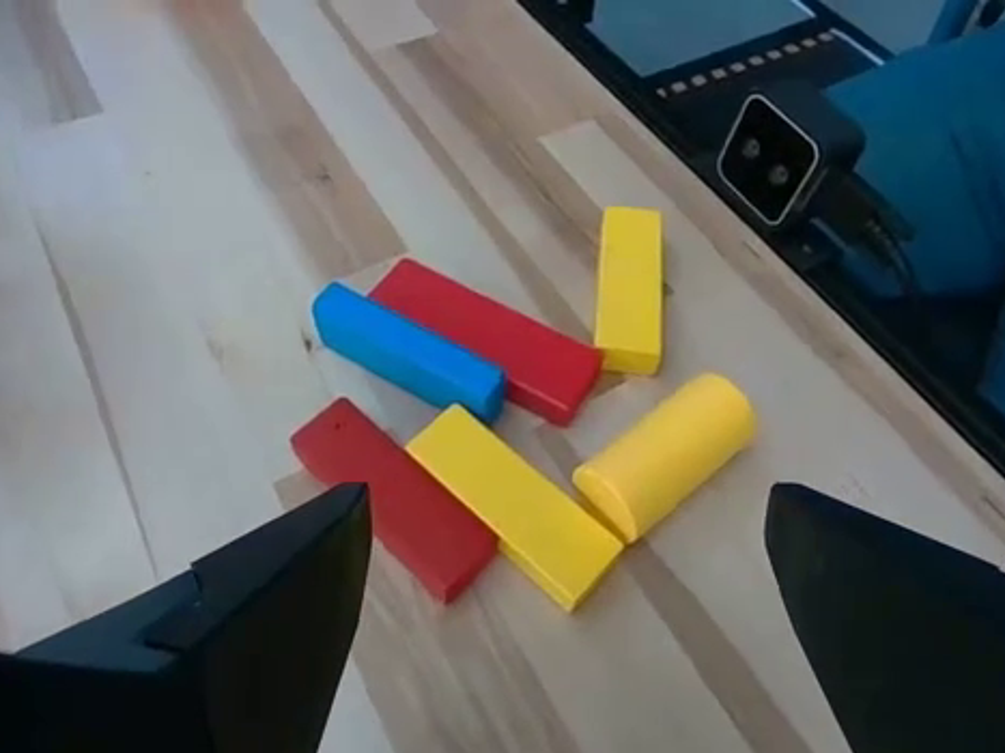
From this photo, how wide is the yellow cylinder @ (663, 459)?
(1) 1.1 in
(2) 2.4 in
1
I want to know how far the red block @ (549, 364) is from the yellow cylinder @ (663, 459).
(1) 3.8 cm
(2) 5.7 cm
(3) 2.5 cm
2
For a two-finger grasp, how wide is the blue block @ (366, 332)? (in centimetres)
2.3 cm
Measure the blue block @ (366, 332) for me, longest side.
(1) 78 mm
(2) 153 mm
1
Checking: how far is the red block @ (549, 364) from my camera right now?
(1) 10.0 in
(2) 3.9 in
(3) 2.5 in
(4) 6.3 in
1
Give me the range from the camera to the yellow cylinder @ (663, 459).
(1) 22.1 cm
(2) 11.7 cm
1
